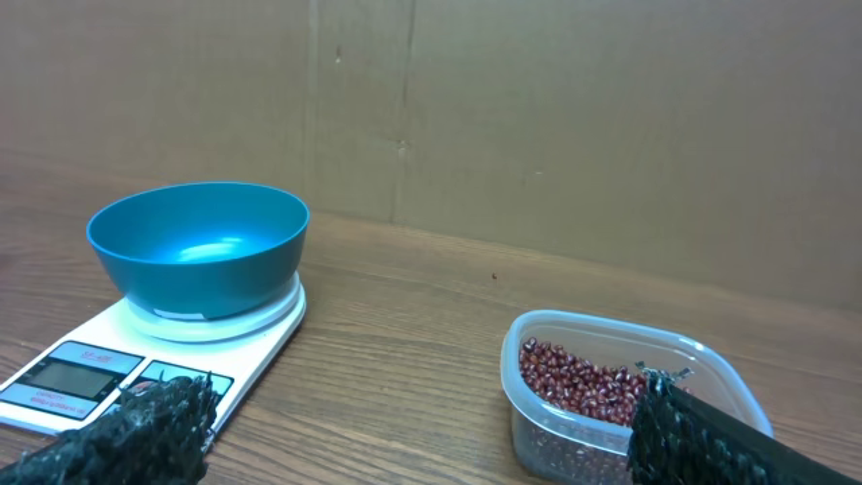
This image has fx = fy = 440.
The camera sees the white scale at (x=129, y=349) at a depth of 326 millimetres.
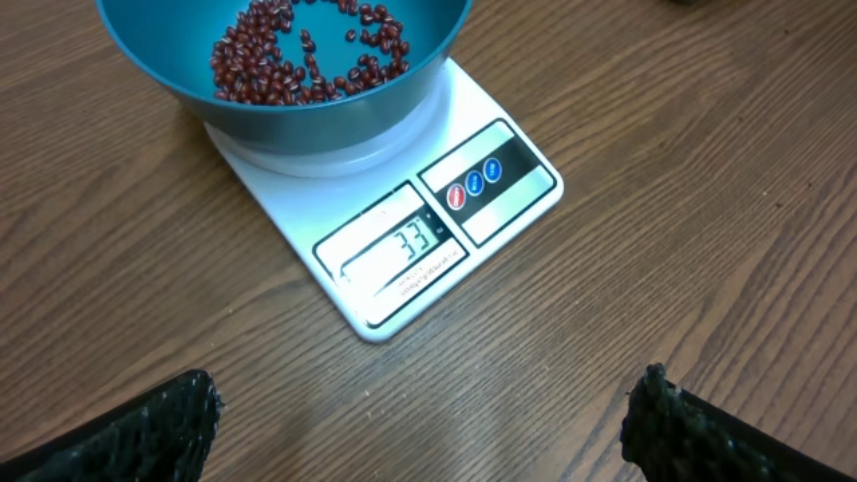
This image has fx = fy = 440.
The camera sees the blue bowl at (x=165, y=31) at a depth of 214 millimetres.
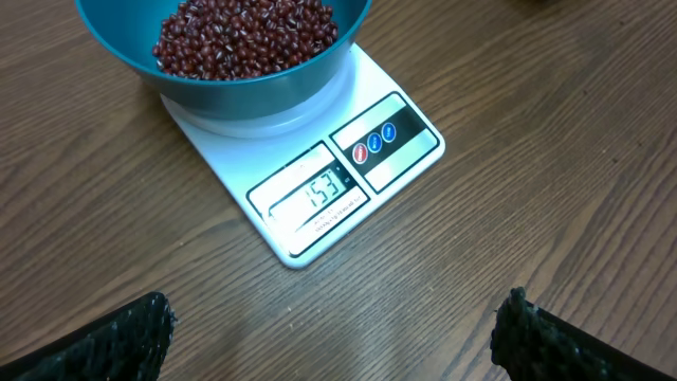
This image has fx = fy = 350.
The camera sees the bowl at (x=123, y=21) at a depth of 208 millimetres.
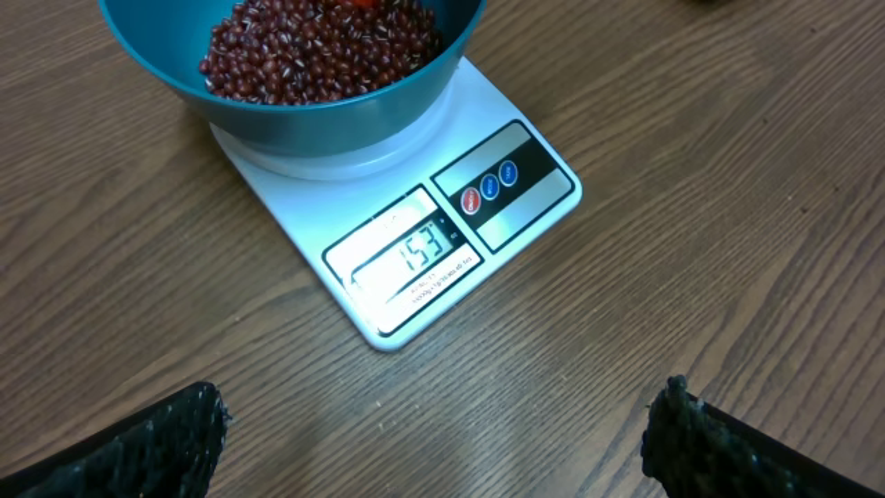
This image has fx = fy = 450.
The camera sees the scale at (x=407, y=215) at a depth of 242 millimetres.
